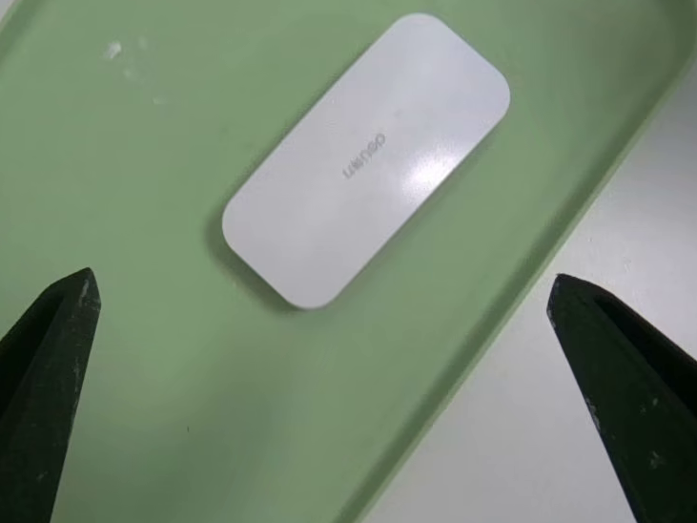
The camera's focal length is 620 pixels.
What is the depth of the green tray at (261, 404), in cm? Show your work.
Physical span ≈ 27.1 cm
Edges: (6, 18), (478, 356)
Span in pixels = sqrt((478 - 6)^2 + (356 - 18)^2) = 581 px
Depth = focal length * physical span / span in pixels = 620 * 27.1 / 581 = 28.9 cm
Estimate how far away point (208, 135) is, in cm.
28.8
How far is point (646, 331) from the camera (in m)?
0.095
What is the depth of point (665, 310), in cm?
27.1
